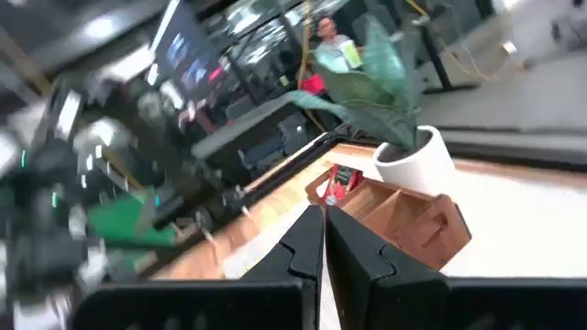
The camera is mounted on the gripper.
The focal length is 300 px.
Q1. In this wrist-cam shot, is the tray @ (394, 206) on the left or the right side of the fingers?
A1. Right.

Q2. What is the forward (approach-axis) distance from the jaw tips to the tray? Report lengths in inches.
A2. 8.9 inches.

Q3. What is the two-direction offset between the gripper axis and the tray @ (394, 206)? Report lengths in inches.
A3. 4.1 inches right, then 4.6 inches down.

